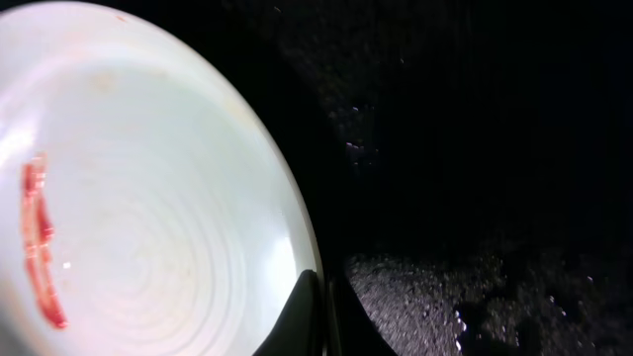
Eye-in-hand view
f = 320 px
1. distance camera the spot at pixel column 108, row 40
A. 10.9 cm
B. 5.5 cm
A. 10.9 cm
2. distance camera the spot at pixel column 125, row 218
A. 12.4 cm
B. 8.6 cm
A. 12.4 cm
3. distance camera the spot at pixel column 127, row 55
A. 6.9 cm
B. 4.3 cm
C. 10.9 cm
C. 10.9 cm
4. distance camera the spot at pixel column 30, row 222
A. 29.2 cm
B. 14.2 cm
B. 14.2 cm
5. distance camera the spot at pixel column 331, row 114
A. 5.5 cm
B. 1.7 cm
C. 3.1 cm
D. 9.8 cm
D. 9.8 cm
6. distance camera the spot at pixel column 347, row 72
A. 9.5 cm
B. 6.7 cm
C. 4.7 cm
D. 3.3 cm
A. 9.5 cm
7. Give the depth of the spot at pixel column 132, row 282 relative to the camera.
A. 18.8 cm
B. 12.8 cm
B. 12.8 cm
